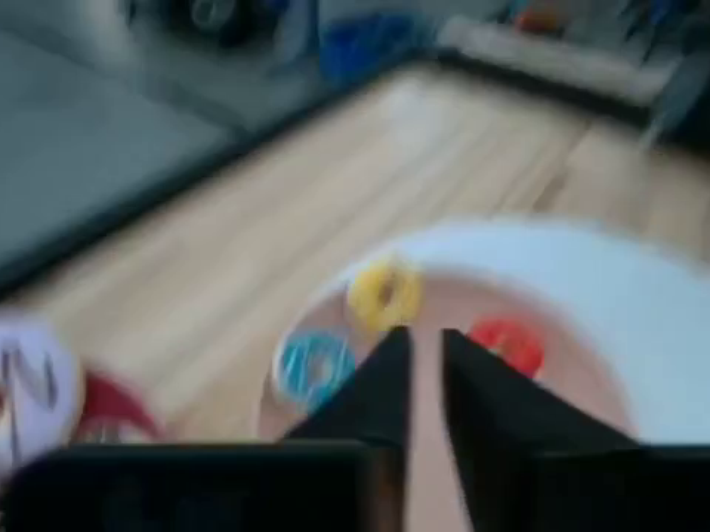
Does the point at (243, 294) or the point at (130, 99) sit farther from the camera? The point at (130, 99)
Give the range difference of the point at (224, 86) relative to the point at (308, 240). 81.7 inches
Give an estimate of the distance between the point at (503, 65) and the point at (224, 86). 84.3 inches
